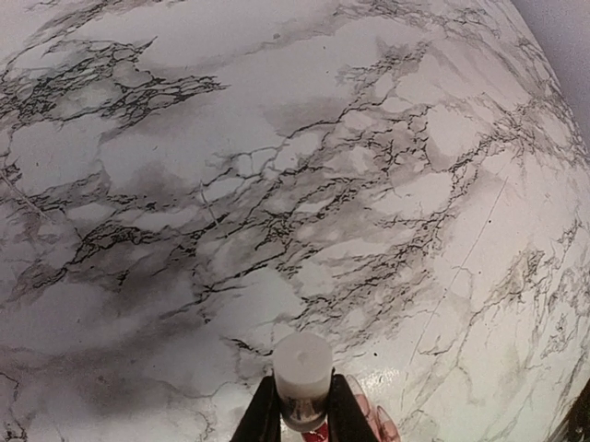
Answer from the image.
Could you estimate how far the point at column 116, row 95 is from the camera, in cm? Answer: ~13.7 cm
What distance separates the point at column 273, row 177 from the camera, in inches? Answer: ~6.3 in
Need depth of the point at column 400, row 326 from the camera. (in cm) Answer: ~16.8 cm
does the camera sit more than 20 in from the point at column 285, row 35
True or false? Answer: false
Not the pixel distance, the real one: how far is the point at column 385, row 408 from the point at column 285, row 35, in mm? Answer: ~241 mm
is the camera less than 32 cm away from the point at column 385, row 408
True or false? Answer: true
